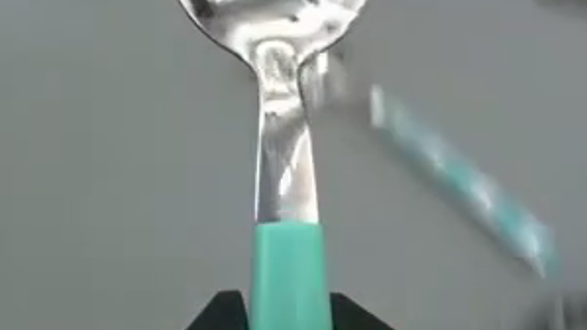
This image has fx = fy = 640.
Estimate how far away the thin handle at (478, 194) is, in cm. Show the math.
Real span: about 13.9 cm
Endpoints: (372, 99), (557, 265)
Span in pixels = sqrt((557 - 372)^2 + (265 - 99)^2) = 249 px
Depth = focal length * real span / span in pixels = 640 * 13.9 / 249 = 35.7 cm
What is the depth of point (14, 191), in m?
0.295
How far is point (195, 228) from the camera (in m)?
0.310
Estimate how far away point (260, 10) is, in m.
0.117
